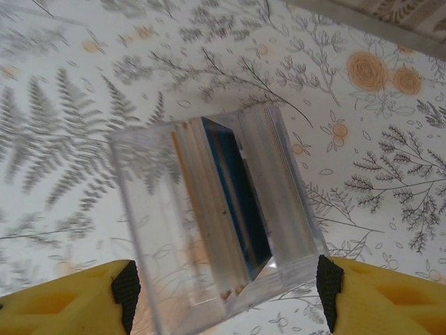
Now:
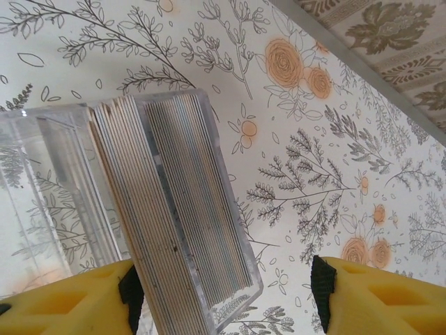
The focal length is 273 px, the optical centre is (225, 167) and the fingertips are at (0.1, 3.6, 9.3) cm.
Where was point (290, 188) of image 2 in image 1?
[388, 179]
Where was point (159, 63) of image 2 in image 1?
[262, 91]
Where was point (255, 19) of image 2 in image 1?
[334, 42]
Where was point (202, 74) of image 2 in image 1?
[294, 93]
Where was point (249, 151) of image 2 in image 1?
[342, 149]
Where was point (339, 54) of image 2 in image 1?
[427, 50]
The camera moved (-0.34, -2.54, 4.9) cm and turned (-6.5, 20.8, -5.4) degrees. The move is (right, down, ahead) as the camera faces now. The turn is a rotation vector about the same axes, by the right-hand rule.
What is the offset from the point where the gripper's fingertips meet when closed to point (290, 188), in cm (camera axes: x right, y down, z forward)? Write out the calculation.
In image 1: (388, 179)
Lens distortion: small
Without the rotation = (388, 179) rotated by (6.5, -20.8, 5.4) degrees = (273, 157)
Disparity in y = 157 − 188 = -31 px
Pixels from centre = 157 − 167 = -10 px
Depth = (focal length × move down − pixels from centre × move ahead) ÷ disparity = (273 × (-2.54) − (-10) × 4.9) ÷ (-31) = (-693.42 − (-49)) ÷ (-31) = -644.42 ÷ (-31) = 20.8 cm
Right of the camera = (x − centre x) × depth ÷ focal length = (290 − 225) × 20.8 ÷ 273 = 5.0 cm
Down from the camera = (y − centre y) × depth ÷ focal length = (188 − 167) × 20.8 ÷ 273 = 1.6 cm
Offset = (right, down, depth) − fingertips = (5.0, 1.6, 20.8) − (0.1, 3.6, 9.3) = (4.9, -2.0, 11.5) cm
If I closed now, would that point be between the fingertips? no
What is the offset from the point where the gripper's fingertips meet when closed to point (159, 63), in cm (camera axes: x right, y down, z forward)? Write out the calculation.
In image 1: (262, 91)
Lens distortion: small
Without the rotation = (262, 91) rotated by (6.5, -20.8, 5.4) degrees = (170, 54)
Disparity in x = 170 − 159 = 11 px
Pixels from centre = 170 − 225 = -55 px
Depth = (focal length × move right − pixels from centre × move ahead) ÷ disparity = (273 × (-0.34) − (-55) × 4.9) ÷ 11 = (-92.82 − (-269.5)) ÷ 11 = 176.68 ÷ 11 = 16.1 cm
Right of the camera = (x − centre x) × depth ÷ focal length = (159 − 225) × 16.1 ÷ 273 = -3.9 cm
Down from the camera = (y − centre y) × depth ÷ focal length = (63 − 167) × 16.1 ÷ 273 = -6.1 cm
Offset = (right, down, depth) − fingertips = (-3.9, -6.1, 16.1) − (0.1, 3.6, 9.3) = (-4.0, -9.7, 6.8) cm
If I closed now, would that point be between the fingertips? no
